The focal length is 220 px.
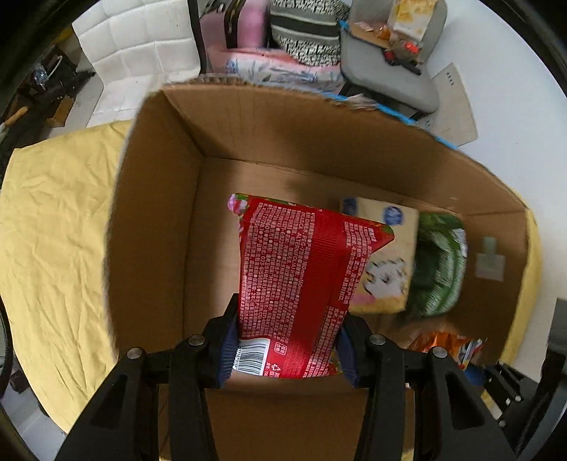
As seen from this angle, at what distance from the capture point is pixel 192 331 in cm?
18.1

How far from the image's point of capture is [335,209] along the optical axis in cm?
19.4

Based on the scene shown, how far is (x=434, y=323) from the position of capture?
0.216m

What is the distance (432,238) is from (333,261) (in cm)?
14.1

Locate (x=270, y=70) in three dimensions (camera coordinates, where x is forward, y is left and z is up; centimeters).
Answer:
(56.9, 5.1, 57.9)

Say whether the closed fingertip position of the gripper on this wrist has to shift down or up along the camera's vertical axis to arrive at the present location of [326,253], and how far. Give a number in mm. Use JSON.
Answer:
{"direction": "up", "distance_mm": 30}

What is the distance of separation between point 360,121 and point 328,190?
0.096 meters

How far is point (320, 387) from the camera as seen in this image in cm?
20.0

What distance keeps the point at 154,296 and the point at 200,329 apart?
7.5 cm

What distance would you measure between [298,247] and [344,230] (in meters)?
0.020

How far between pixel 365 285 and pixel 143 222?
0.158m

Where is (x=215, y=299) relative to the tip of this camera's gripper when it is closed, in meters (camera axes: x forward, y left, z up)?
(0.052, 0.062, -0.018)

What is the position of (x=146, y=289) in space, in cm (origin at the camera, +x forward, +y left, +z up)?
(11.2, 8.6, -3.0)

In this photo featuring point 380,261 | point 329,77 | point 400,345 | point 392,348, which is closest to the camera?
point 392,348

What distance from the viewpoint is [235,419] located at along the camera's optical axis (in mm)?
147

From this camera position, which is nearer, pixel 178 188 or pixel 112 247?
pixel 112 247

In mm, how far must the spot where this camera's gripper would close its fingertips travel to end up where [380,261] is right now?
80

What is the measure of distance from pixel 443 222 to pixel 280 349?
19.2 cm

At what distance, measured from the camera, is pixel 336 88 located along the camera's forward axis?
2.104 ft

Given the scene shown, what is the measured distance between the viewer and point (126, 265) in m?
0.091

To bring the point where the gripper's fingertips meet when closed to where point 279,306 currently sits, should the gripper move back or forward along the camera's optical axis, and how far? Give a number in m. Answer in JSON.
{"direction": "back", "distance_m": 0.041}

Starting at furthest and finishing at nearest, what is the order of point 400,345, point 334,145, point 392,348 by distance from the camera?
point 400,345 > point 334,145 > point 392,348

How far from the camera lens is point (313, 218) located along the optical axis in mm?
85

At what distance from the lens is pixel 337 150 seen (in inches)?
5.39

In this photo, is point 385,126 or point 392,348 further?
point 385,126

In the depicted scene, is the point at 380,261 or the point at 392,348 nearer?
the point at 392,348

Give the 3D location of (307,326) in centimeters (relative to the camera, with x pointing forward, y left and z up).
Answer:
(9.2, -1.0, -3.8)
